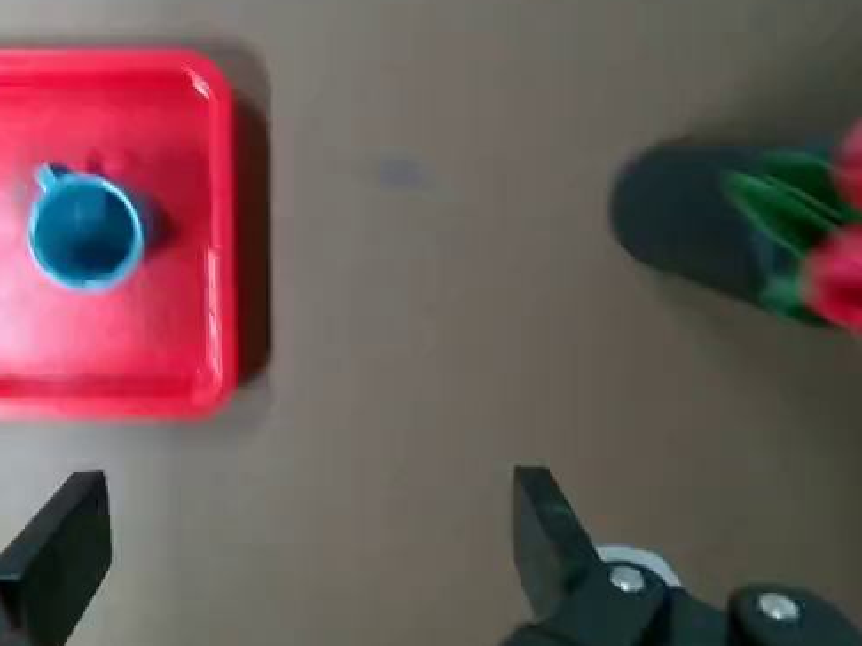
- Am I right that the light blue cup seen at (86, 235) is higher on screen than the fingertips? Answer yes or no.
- Yes.
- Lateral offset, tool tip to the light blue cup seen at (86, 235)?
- Approximately 19.1 centimeters left.
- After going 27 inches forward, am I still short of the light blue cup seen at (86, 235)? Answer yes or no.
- No.
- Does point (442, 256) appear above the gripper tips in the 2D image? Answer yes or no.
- Yes.
